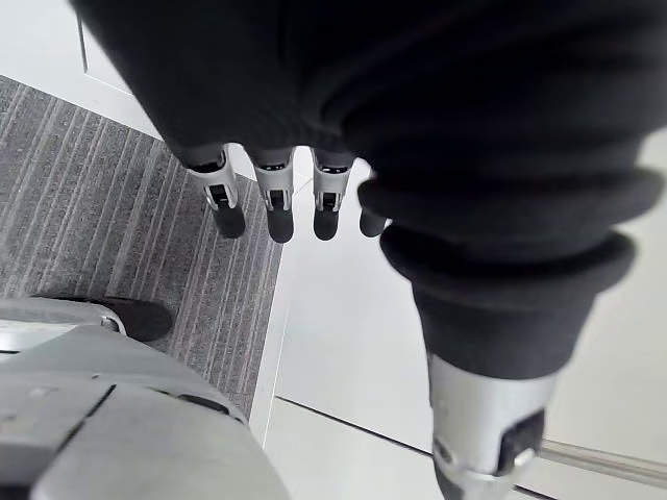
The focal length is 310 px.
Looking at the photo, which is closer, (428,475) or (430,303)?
(430,303)

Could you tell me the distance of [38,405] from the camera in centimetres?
10.9

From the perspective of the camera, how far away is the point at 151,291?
51.2cm

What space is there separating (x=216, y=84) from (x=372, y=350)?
31.3cm

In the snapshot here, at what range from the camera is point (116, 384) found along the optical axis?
14.1 cm

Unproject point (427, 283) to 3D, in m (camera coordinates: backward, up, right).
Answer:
(-0.065, -0.006, 0.018)

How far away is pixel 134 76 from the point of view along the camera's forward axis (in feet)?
0.210

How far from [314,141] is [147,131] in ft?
1.907

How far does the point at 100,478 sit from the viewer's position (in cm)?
7.8

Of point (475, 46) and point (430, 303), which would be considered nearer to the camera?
point (475, 46)

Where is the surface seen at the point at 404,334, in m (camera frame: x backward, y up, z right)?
(-0.301, -0.075, 0.061)

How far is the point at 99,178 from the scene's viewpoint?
1.631 ft

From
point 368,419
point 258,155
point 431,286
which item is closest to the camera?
point 431,286

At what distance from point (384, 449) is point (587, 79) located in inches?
12.58

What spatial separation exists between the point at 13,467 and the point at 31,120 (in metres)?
0.600

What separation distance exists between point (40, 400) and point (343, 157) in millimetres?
147

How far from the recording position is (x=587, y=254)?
54 mm

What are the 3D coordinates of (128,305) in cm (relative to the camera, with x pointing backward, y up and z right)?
(-48.0, -7.6, -32.4)

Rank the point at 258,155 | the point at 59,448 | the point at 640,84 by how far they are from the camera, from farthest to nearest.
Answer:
the point at 258,155, the point at 59,448, the point at 640,84

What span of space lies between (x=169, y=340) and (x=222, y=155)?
0.495 m

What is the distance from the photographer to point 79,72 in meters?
0.428

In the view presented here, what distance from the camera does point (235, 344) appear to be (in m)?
0.564

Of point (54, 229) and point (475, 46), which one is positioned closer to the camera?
point (475, 46)
